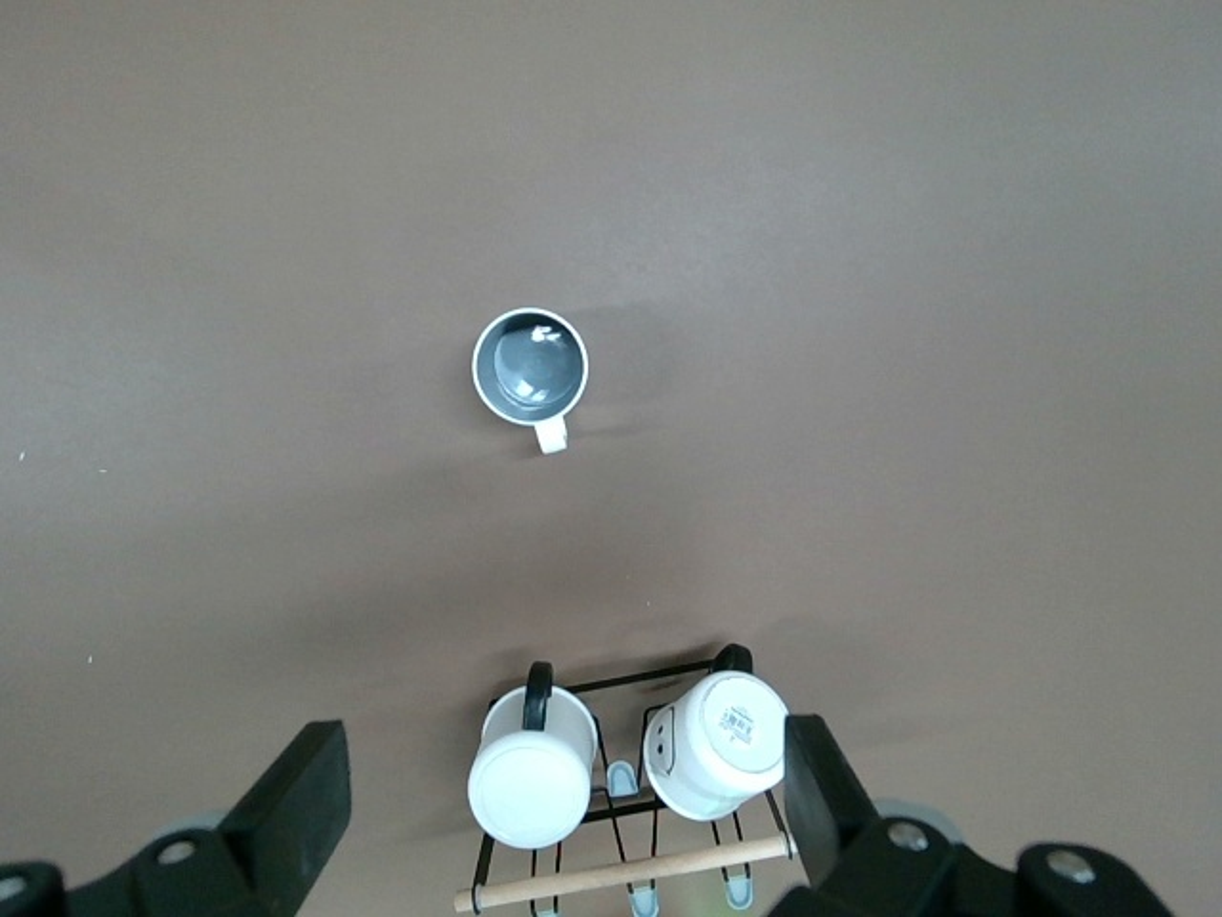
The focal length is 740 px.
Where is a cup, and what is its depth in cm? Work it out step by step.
Position in the image: (527, 363)
Endpoints: (512, 421), (548, 312)
Span in pixels = √((548 − 512)² + (421 − 312)²) = 115 px
Actual span ≈ 8.9 cm
Distance = focal length × actual span / span in pixels = 740 × 8.9 / 115 = 57.3 cm
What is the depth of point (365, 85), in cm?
57.6
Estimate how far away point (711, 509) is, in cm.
64.4
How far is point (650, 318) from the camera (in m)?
0.614
